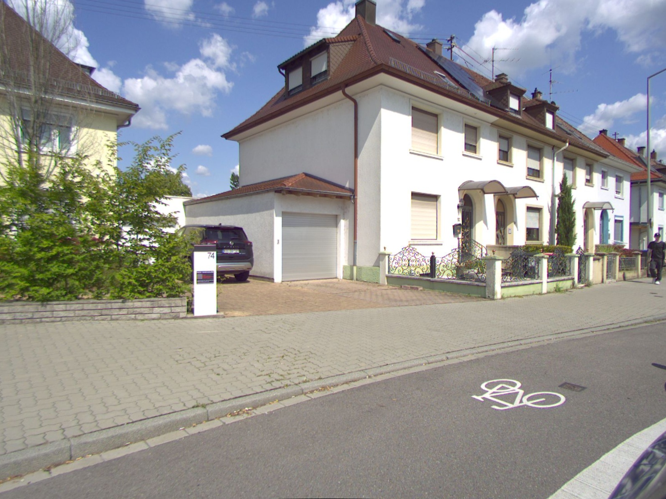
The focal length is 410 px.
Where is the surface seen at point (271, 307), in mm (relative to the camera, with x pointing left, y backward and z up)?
(1230, -8192, -1107)

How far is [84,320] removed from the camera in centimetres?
626

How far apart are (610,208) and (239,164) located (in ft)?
74.9

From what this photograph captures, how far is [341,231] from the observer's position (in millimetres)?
14139

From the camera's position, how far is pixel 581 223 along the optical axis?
23096 millimetres

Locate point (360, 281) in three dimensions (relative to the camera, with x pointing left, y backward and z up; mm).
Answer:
(-857, -13192, -993)

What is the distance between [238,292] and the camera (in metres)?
10.3

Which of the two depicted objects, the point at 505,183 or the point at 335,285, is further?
the point at 505,183

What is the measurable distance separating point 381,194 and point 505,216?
8.11 meters

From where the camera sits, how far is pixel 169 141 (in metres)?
6.72

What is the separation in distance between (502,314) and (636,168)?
27.5 meters

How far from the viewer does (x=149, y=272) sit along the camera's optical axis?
6.71m

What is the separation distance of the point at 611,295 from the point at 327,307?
779cm

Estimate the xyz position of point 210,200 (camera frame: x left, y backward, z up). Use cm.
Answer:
(474, -1592, 183)

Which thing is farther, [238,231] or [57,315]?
[238,231]

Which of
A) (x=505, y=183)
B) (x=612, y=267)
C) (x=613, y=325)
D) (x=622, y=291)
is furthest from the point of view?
(x=505, y=183)

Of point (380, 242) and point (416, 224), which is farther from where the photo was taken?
point (416, 224)

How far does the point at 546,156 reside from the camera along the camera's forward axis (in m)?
20.2

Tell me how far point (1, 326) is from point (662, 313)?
12.1 meters

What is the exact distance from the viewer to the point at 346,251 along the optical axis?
14.1 m

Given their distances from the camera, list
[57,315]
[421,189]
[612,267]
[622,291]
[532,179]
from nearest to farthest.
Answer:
[57,315]
[622,291]
[421,189]
[612,267]
[532,179]

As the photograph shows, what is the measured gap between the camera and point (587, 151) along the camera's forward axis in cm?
2291

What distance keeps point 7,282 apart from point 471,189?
14.7 meters
